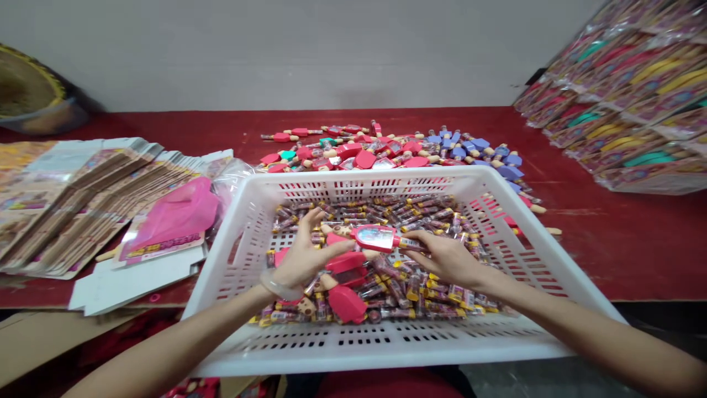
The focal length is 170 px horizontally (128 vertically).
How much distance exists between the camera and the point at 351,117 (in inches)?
37.50

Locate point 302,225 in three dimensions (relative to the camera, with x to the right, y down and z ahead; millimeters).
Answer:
(-70, 54, 270)

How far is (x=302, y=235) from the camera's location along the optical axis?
25.9 centimetres

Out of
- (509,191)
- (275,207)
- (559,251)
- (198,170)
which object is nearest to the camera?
(559,251)

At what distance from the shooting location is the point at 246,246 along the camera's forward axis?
37.6 cm

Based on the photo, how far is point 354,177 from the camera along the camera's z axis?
0.44 meters

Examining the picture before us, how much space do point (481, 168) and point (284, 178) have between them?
476mm

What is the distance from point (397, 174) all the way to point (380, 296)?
38.0cm

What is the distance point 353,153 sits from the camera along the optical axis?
52.0 cm

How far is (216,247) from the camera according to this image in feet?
1.01

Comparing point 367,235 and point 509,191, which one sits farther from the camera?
point 509,191

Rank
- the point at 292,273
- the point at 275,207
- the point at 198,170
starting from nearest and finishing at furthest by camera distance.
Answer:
the point at 292,273, the point at 275,207, the point at 198,170

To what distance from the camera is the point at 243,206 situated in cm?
37.0

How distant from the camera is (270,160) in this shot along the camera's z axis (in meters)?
0.68

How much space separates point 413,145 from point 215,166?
2.427 ft

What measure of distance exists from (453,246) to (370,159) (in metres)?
0.35

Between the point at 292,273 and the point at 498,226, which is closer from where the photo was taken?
the point at 292,273

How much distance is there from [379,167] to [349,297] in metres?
0.41

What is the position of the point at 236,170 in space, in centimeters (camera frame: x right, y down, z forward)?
(-39.7, -13.6, 61.8)

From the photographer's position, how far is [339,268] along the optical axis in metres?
0.36

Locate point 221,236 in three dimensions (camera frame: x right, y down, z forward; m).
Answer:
(-0.230, 0.089, 0.317)

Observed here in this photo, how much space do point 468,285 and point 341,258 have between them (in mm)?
225

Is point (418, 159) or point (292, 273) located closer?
point (292, 273)
